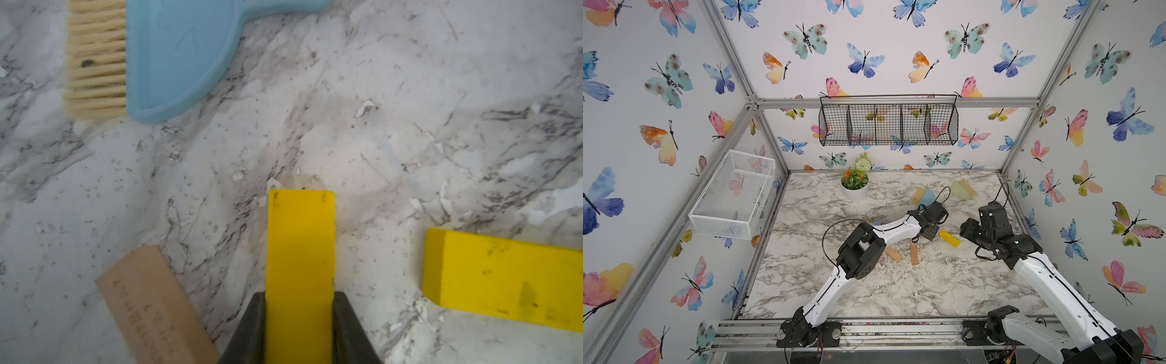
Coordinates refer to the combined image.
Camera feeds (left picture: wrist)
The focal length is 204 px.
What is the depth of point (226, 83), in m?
0.12
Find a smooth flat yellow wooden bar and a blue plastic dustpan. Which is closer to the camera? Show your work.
Smooth flat yellow wooden bar: pixel (300, 243), depth ≈ 8.6 cm
Blue plastic dustpan: pixel (183, 57), depth ≈ 11.5 cm
Depths: 8.6 < 11.5
Answer: smooth flat yellow wooden bar
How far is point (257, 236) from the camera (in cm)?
10.9
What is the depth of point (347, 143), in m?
0.11
